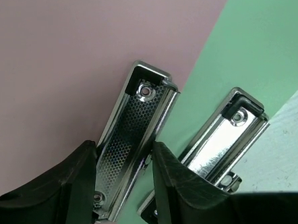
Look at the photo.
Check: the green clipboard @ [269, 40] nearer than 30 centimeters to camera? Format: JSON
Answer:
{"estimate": true}
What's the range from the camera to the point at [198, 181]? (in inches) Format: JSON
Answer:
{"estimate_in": 3.5}
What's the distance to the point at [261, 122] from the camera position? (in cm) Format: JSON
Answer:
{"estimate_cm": 14.9}
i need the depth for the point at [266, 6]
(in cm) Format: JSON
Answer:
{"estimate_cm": 13.4}
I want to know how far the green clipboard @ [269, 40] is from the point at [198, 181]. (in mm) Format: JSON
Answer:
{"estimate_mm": 92}
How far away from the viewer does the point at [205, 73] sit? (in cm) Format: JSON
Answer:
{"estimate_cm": 14.4}
